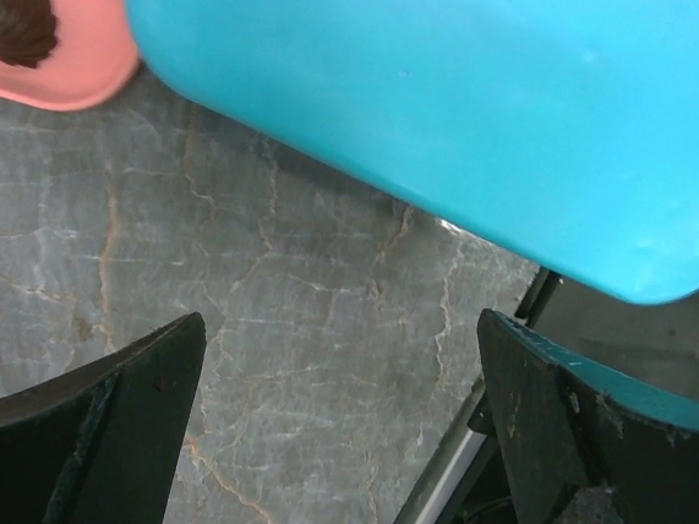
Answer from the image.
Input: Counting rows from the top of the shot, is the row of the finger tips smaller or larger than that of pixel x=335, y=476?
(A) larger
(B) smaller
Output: (B) smaller
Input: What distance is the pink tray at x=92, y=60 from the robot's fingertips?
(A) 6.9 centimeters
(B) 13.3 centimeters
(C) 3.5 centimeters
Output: (B) 13.3 centimeters
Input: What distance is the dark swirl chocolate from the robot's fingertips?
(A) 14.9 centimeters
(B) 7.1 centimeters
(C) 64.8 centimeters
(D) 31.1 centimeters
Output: (A) 14.9 centimeters
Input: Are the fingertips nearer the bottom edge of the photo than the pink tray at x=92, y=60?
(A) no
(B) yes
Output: (B) yes
